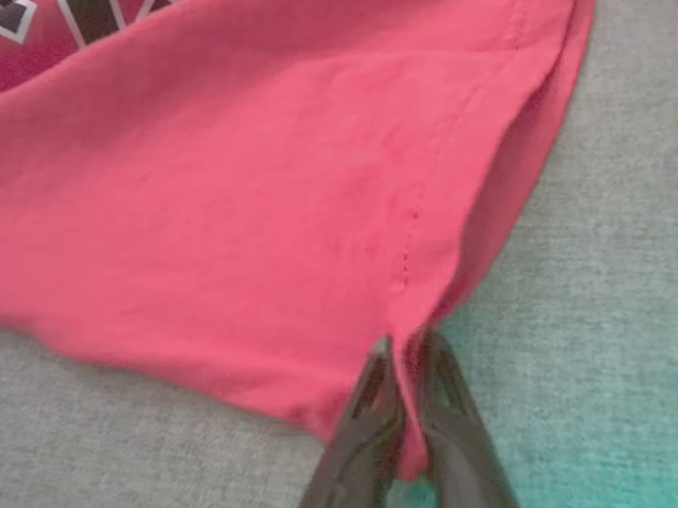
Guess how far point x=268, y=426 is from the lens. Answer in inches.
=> 3.8
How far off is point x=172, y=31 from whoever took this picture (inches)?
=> 6.1
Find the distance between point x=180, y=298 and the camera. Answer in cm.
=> 11.8
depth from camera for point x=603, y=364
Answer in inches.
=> 3.3
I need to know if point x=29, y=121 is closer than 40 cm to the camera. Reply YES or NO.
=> YES.
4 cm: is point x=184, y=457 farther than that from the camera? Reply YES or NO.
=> YES.
